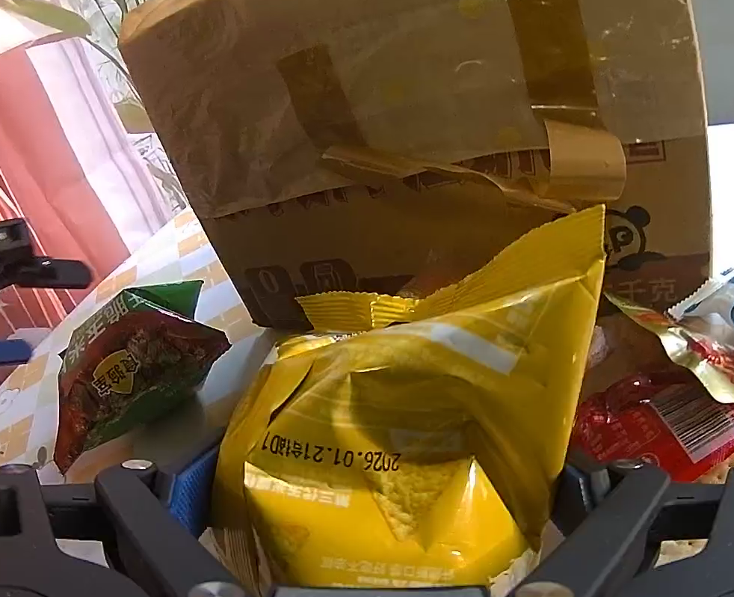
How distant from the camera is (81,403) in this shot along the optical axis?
0.958ft

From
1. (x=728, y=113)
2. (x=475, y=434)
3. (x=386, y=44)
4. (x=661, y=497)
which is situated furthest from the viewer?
(x=728, y=113)

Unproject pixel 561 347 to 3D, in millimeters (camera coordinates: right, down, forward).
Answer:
(34, 9, 94)

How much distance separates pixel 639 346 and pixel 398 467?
0.154 meters

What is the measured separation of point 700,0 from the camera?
1089 mm

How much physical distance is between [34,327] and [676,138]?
2.105ft

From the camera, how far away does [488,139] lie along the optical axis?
9.11 inches

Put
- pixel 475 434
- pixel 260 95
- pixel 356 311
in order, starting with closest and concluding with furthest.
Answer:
pixel 475 434
pixel 356 311
pixel 260 95

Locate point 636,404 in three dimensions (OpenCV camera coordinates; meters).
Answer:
(0.100, 0.039, 0.187)

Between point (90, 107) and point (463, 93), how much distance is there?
0.594m

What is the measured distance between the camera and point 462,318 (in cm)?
10.0

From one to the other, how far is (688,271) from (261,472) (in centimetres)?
22.2

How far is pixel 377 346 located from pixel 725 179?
1.156 ft

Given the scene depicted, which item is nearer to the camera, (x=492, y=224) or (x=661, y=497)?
(x=661, y=497)

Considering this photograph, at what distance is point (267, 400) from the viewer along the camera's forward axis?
10.7 centimetres

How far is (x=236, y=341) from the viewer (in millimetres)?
385

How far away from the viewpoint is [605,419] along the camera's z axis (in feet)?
0.625

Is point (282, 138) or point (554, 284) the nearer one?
point (554, 284)

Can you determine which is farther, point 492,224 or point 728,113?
point 728,113

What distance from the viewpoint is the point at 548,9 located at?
187 mm

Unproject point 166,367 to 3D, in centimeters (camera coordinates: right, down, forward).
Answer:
(-11.4, 3.9, 30.1)

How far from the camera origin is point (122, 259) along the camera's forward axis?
0.688 meters

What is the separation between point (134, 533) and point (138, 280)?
0.539 metres
